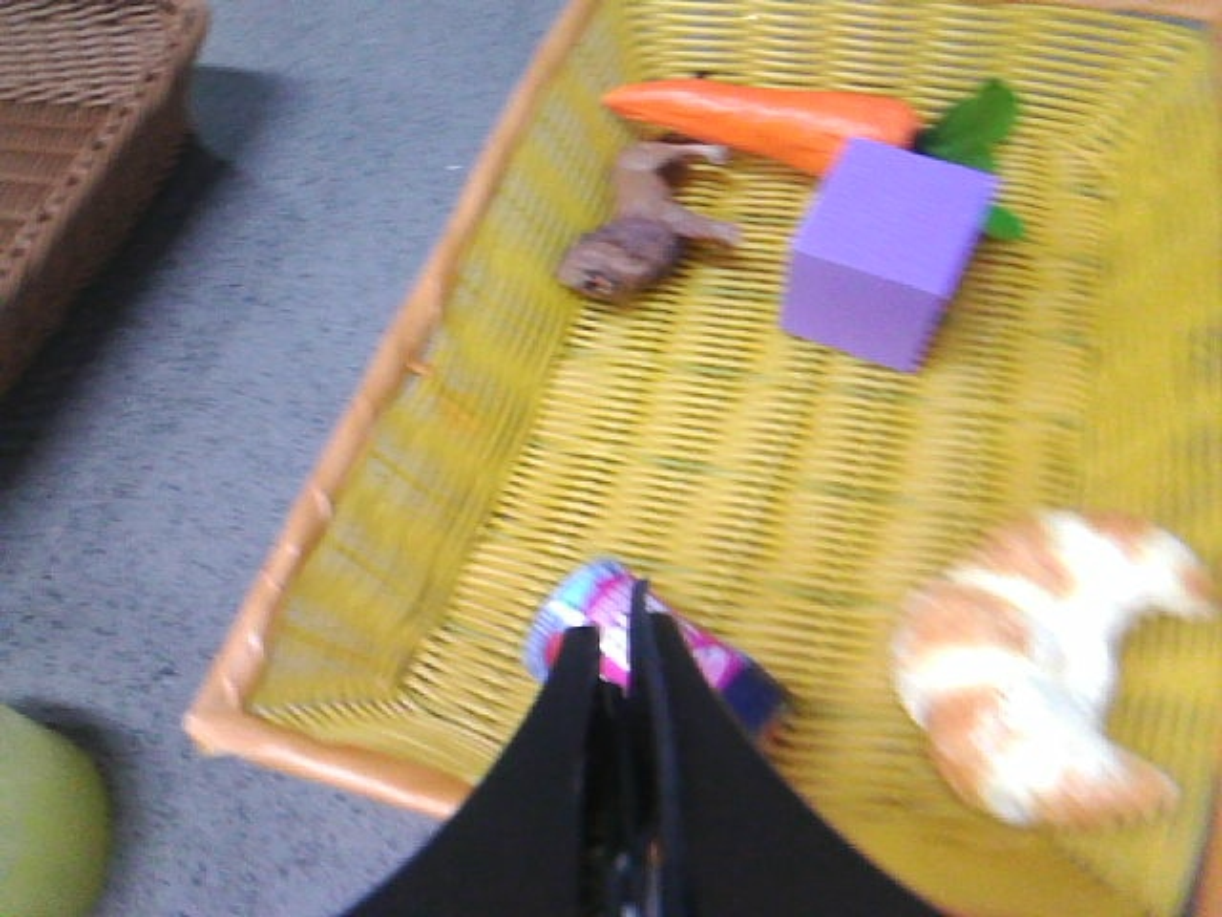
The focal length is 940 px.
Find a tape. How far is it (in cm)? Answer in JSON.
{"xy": [39, 828], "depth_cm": 29.4}
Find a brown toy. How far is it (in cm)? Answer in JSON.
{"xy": [634, 234], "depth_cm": 40.4}
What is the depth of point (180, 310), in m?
0.46
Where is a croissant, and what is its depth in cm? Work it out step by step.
Pixel: (1032, 660)
Opposite edges: (1013, 824), (1076, 515)
Size in pixels = √((1076 - 1013)² + (824 - 515)²) = 315 px
Physical size ≈ 9.3 cm
Depth = focal length × physical size / size in pixels = 940 × 9.3 / 315 = 27.8 cm
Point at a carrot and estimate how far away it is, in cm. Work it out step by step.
Pixel: (764, 119)
Opposite edges: (621, 115), (911, 140)
Size in pixels = √((911 - 621)² + (140 - 115)²) = 291 px
Physical size ≈ 12.9 cm
Depth = focal length × physical size / size in pixels = 940 × 12.9 / 291 = 41.7 cm
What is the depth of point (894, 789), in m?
0.30
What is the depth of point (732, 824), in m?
0.07
